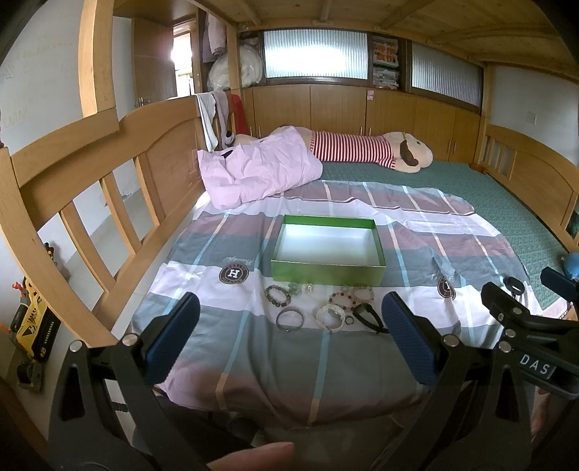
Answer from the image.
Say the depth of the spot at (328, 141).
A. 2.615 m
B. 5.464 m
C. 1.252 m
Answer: C. 1.252 m
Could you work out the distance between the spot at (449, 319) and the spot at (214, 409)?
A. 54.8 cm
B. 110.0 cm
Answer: A. 54.8 cm
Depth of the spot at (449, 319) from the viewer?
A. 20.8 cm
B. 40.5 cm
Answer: B. 40.5 cm
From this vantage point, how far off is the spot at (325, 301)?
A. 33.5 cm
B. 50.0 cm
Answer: B. 50.0 cm
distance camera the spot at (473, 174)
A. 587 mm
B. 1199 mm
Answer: B. 1199 mm
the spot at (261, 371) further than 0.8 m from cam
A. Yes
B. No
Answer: B. No
